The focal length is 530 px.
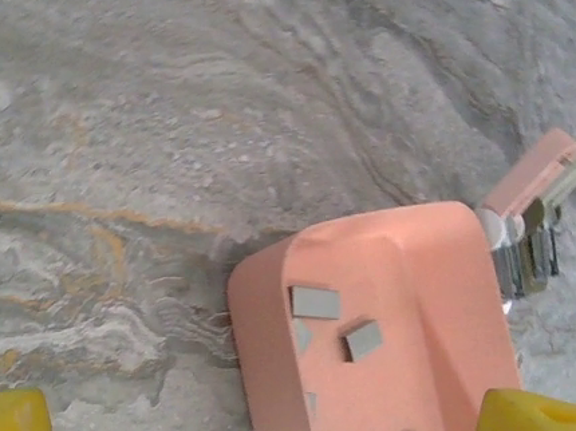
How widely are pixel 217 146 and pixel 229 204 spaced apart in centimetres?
2.5

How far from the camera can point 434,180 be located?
319 mm

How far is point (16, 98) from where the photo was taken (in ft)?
0.55

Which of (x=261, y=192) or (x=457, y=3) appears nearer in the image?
(x=261, y=192)

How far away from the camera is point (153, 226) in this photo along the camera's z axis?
7.58 inches

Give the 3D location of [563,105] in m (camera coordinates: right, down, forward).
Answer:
(0.239, -0.096, 0.470)

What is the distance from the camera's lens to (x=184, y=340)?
0.19 meters

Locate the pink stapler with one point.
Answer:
(544, 186)

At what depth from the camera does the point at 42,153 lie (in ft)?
0.56

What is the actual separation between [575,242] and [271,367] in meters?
0.34

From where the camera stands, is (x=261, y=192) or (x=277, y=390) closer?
(x=277, y=390)

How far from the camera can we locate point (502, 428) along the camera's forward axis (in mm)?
86

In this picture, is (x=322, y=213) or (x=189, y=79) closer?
(x=189, y=79)

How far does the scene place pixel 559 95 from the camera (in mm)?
468

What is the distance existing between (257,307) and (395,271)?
113 millimetres

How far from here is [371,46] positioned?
304 mm

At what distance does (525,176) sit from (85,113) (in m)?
0.23

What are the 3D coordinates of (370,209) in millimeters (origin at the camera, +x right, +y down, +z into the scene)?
(42, -3, 274)
